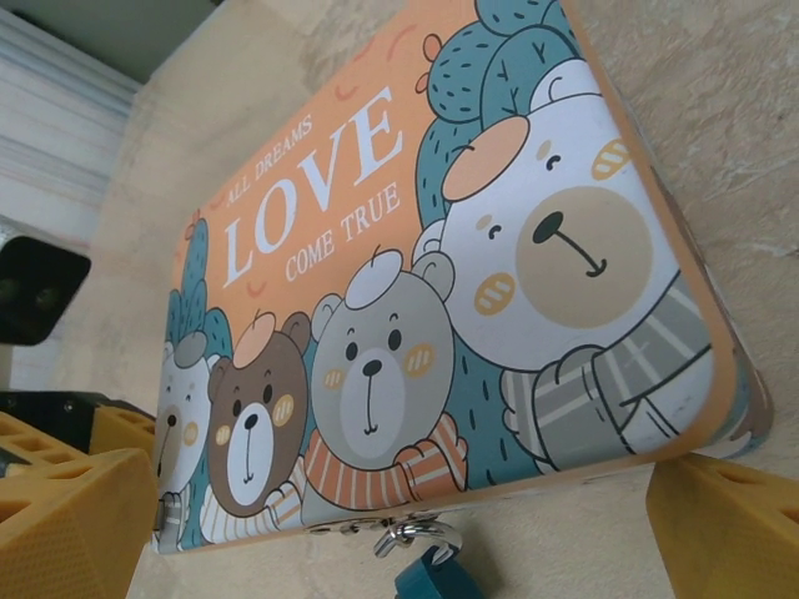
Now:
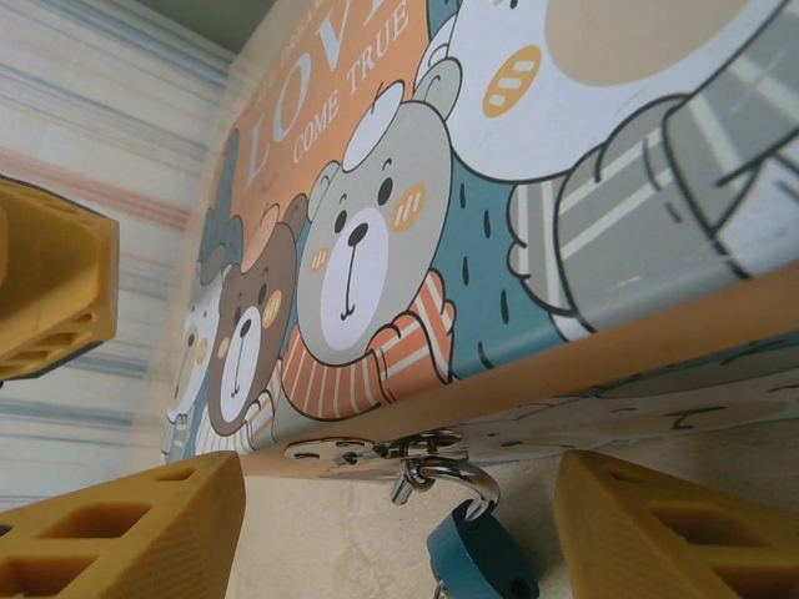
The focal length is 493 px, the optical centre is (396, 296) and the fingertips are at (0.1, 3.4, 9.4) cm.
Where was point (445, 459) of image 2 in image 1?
[419, 521]
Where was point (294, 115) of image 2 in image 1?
[281, 234]
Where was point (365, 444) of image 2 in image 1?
[376, 521]
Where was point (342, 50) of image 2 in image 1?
[332, 197]
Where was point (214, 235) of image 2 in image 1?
[186, 319]
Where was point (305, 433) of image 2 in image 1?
[334, 518]
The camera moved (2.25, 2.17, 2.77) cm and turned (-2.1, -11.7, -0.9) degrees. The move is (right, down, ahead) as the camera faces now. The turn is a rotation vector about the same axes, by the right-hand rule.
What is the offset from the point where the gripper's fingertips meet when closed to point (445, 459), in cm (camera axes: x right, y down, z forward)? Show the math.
Match in image 1: (419, 521)
Lens distortion: small
With the camera's turn undone = (419, 521) rotated by (2.1, 11.7, 0.9) degrees = (518, 507)
Shift in x = 518 − 445 = 73 px
Pixels from centre = 518 − 396 = 122 px
Depth = (focal length × move right − pixels from centre × move ahead) ÷ shift = (493 × 2.25 − 122 × 2.77) ÷ 73 = (1109.25 − 337.94) ÷ 73 = 771.31 ÷ 73 = 10.6 cm
Right of the camera = (x − centre x) × depth ÷ focal length = (445 − 396) × 10.6 ÷ 493 = 1.1 cm
Down from the camera = (y − centre y) × depth ÷ focal length = (459 − 296) × 10.6 ÷ 493 = 3.5 cm
From the fingertips = (right, down, depth) − fingertips = (1.1, 3.5, 10.6) − (0.1, 3.4, 9.4) = (1.0, 0.1, 1.2) cm
Between the fingers? maybe
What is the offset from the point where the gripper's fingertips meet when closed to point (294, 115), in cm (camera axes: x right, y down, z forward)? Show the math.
Match in image 1: (281, 234)
Lens distortion: small
With the camera's turn undone = (281, 234) rotated by (2.1, 11.7, 0.9) degrees = (384, 216)
Shift in y = 216 − 115 = 101 px
Pixels from centre = 216 − 296 = -80 px
Depth = (focal length × move down − pixels from centre × move ahead) ÷ shift = (493 × 2.17 − (-80) × 2.77) ÷ 101 = (1069.81 − (-221.6)) ÷ 101 = 1291.41 ÷ 101 = 12.8 cm
Right of the camera = (x − centre x) × depth ÷ focal length = (294 − 396) × 12.8 ÷ 493 = -2.6 cm
Down from the camera = (y − centre y) × depth ÷ focal length = (115 − 296) × 12.8 ÷ 493 = -4.7 cm
From the fingertips = (right, down, depth) − fingertips = (-2.6, -4.7, 12.8) − (0.1, 3.4, 9.4) = (-2.7, -8.1, 3.4) cm
Between the fingers? no
